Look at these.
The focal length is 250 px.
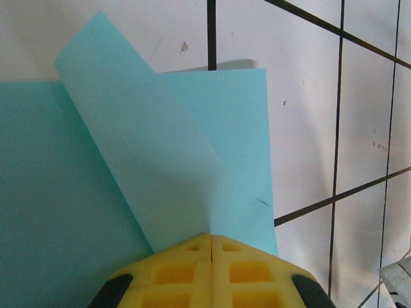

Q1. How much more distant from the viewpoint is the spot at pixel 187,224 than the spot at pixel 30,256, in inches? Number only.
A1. 1.0

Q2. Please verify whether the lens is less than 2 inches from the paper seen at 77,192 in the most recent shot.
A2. nope

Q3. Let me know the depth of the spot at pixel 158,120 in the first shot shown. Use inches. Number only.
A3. 3.0

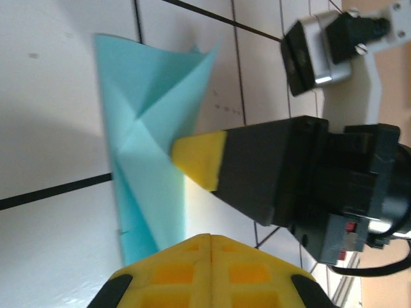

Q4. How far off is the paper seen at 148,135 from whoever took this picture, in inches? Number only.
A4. 5.7

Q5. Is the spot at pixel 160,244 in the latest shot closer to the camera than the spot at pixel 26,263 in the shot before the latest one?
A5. nope

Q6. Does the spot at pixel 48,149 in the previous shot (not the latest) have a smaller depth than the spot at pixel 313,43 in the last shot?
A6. yep

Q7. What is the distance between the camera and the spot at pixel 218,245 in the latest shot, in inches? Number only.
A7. 3.2

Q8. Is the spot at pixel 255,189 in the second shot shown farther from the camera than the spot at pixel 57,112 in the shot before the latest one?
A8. yep

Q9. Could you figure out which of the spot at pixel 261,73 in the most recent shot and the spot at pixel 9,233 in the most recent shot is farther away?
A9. spot at pixel 261,73 in the most recent shot

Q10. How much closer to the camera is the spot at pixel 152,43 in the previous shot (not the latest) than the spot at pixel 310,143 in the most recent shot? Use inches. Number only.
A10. 2.3

